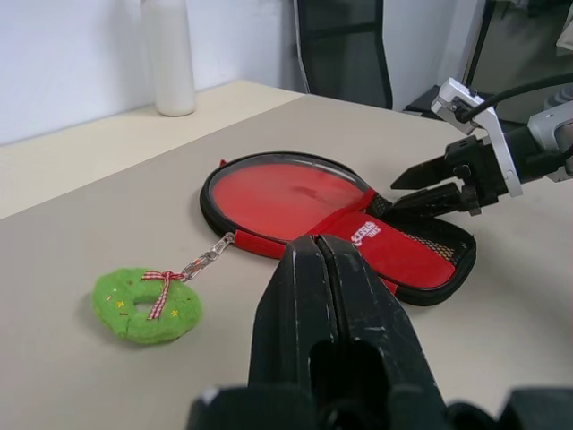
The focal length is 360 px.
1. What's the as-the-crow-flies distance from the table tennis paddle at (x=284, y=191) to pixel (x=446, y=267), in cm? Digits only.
19.0
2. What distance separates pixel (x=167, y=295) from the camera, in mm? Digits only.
257
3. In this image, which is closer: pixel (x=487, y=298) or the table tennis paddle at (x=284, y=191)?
pixel (x=487, y=298)
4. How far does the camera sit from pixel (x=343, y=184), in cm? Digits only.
42.1
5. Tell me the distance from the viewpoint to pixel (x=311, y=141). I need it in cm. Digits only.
54.6
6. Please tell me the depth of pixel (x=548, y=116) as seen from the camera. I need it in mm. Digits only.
282
